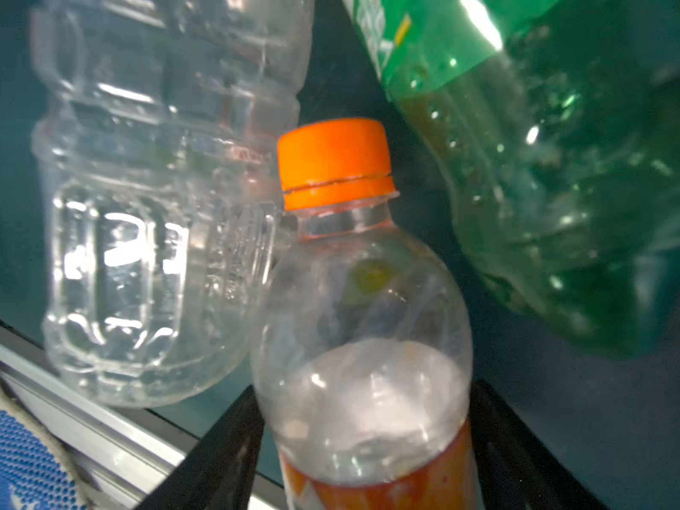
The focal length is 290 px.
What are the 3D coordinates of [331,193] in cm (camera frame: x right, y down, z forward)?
(-0.2, -1.5, 7.1)

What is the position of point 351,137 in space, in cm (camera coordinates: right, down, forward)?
(0.3, -2.7, 6.9)

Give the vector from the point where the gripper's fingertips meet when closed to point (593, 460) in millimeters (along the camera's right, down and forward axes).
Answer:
(90, 28, 9)

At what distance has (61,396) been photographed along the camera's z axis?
18.8 centimetres

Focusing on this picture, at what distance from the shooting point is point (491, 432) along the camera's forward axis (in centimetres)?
7.1

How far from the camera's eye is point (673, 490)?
0.331 feet

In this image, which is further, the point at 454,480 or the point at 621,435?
the point at 621,435

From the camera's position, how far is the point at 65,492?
19.9 centimetres

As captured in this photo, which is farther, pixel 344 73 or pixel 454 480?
pixel 344 73

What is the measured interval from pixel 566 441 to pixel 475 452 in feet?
0.194

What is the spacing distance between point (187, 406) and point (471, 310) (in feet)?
0.502

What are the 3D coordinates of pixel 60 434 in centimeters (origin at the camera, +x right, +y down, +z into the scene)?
(-17.1, 10.2, 19.7)

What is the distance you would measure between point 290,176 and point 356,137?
19 mm

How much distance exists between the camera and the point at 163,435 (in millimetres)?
173

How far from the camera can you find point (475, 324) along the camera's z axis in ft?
0.353

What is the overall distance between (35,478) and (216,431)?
0.222 m

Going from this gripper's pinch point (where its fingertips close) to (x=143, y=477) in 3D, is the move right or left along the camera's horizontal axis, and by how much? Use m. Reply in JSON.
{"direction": "left", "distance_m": 0.120}

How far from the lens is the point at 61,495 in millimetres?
200

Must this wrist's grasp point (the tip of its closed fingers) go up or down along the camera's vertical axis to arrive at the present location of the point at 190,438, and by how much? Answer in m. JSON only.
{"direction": "down", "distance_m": 0.049}

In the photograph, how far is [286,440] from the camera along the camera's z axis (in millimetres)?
72

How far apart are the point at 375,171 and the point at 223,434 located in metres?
0.072

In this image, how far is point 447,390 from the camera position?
6.9cm

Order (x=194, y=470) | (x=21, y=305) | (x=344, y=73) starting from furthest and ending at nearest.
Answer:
1. (x=21, y=305)
2. (x=344, y=73)
3. (x=194, y=470)

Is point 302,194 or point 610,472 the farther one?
point 610,472

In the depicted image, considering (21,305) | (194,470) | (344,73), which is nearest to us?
(194,470)

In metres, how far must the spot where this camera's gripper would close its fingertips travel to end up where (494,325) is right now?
0.057

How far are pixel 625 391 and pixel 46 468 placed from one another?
0.311 meters
